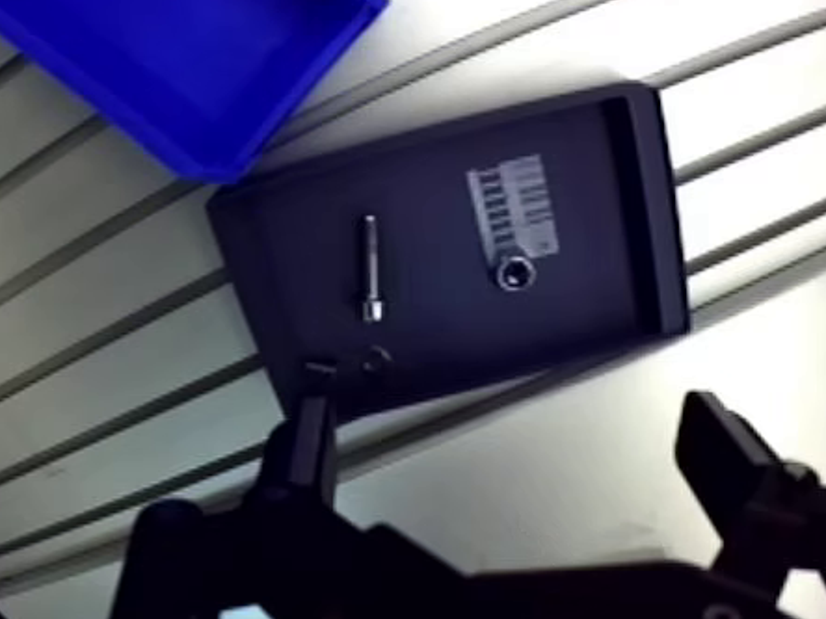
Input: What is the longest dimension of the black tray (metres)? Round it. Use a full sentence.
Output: The real-world length of the black tray comes to approximately 0.21 metres.
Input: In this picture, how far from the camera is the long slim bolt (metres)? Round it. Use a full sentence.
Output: The long slim bolt has a depth from the camera of 0.34 metres.
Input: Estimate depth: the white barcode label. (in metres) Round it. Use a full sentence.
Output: The distance from the camera to the white barcode label is 0.33 metres.
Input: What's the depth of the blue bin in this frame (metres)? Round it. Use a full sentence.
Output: The blue bin lies at roughly 0.31 metres from the camera.
